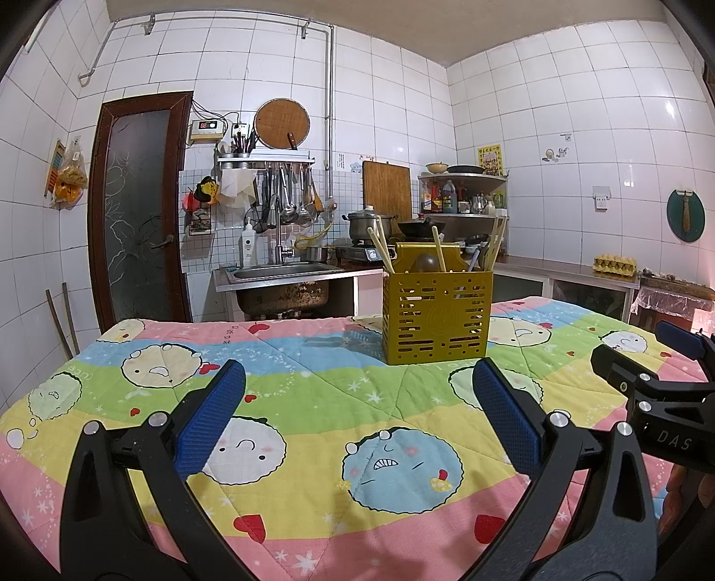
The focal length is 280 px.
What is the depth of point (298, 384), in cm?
31.8
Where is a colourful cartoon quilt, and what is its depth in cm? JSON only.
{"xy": [348, 465], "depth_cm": 19.2}
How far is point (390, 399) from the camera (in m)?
0.288
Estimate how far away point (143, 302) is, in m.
1.294
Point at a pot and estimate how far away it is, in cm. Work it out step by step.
Pixel: (366, 218)
Opposite edges: (349, 232), (396, 216)
Apparent size = sqrt((396 - 349)**2 + (232 - 216)**2) = 50 px
Real size ~ 28.8 cm
Depth = focal length * real size / apparent size = 280 * 28.8 / 50 = 161.3 cm
